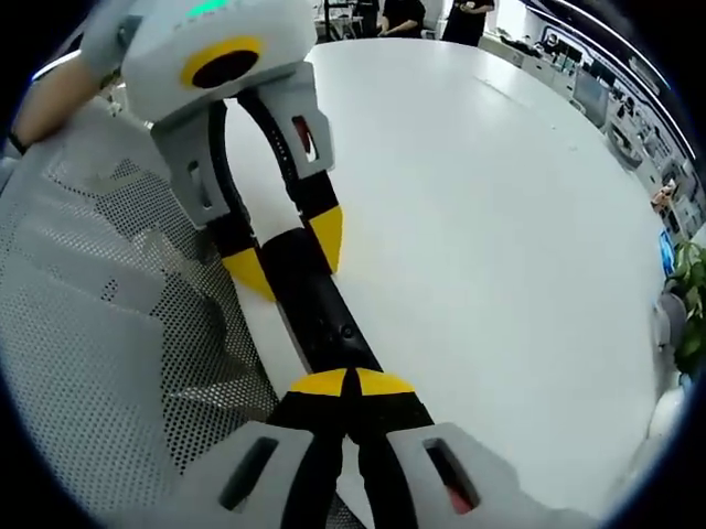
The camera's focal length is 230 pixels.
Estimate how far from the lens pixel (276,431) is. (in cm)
5.5 cm
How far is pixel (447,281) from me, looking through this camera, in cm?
16.0 cm
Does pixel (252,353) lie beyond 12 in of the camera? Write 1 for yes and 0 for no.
0
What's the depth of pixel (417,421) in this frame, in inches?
2.5 in
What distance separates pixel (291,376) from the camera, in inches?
5.4 in
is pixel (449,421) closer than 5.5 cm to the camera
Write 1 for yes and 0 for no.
0
